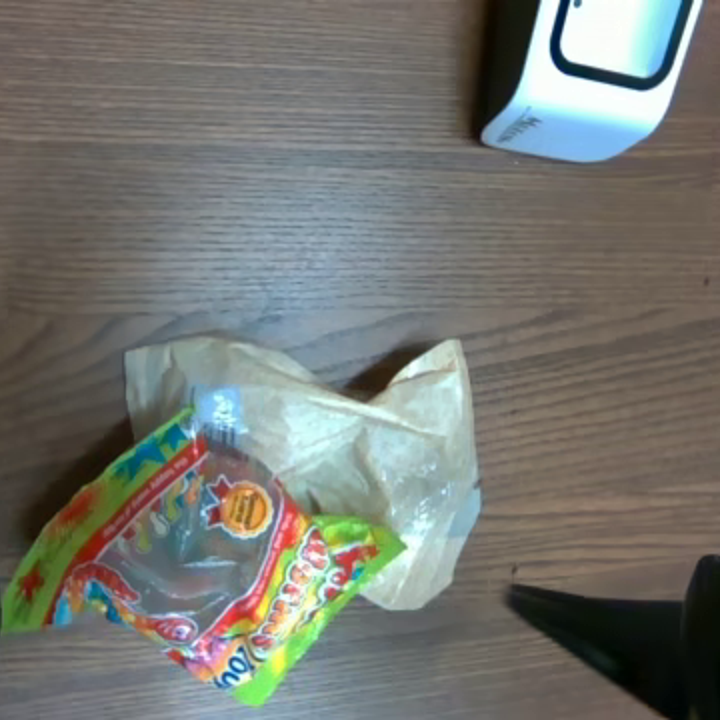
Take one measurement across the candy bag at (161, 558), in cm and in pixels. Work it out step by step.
Actual size ≈ 13.8 cm
Edge pixels: (71, 502), (307, 648)
Size in pixels = √((307 − 71)² + (648 − 502)²) = 278 px
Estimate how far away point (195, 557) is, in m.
0.294
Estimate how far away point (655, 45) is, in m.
0.333
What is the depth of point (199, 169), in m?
0.349
